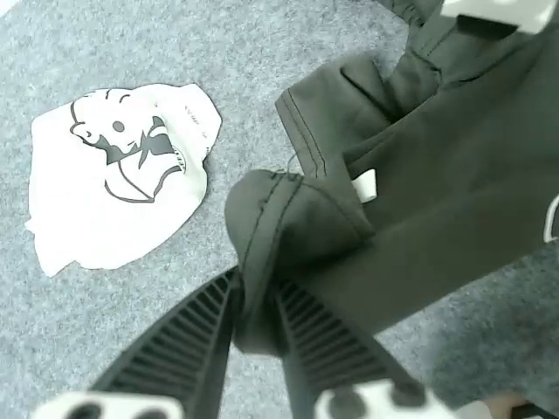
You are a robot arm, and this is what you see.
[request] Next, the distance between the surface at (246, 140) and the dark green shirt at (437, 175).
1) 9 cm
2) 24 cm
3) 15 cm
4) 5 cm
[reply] 3) 15 cm
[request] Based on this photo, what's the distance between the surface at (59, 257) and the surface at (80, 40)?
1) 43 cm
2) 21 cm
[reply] 2) 21 cm
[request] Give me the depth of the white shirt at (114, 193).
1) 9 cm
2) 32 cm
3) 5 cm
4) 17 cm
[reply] 2) 32 cm
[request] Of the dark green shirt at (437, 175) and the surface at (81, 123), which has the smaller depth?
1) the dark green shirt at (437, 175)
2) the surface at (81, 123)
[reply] 1) the dark green shirt at (437, 175)
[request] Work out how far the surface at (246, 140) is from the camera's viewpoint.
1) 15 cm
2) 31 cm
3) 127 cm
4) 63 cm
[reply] 2) 31 cm
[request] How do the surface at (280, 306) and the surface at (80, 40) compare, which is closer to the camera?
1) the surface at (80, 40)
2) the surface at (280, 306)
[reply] 2) the surface at (280, 306)
